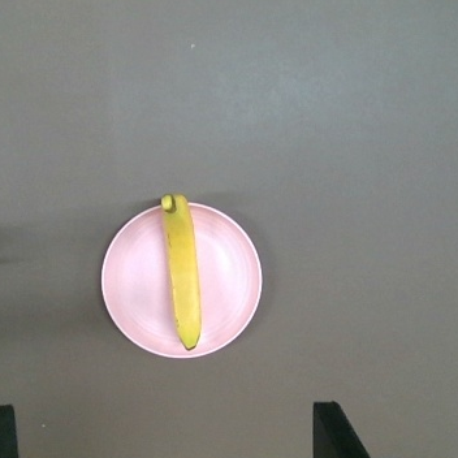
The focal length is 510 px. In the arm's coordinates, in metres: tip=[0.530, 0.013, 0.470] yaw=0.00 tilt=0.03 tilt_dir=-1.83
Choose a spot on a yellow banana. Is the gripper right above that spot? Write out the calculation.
Yellow banana: at (184, 269)
Where the gripper would land: (188, 226)
Offset right in the picture ≈ -0.006 m
Offset up in the picture ≈ -0.052 m
Picture right, in the arm's axes = (cos(yaw), sin(yaw)) = (cos(0.00), sin(0.00)) = (1.000, 0.000)
Picture up, in the arm's axes = (-sin(yaw), cos(yaw)) = (0.000, 1.000)
Move = offset right · picture right + offset up · picture up = -0.006 · (1.000, 0.000) + (-0.052) · (0.000, 1.000) = (-0.006, -0.052) m
Target = tip + move = (0.530, 0.013) + (-0.006, -0.052) = (0.524, -0.039) m
Distance to move = √((-0.006)² + (-0.052)²) = 0.052 m
Lined up (within 0.02 m)? 0.052 ≥ 0.02, so no
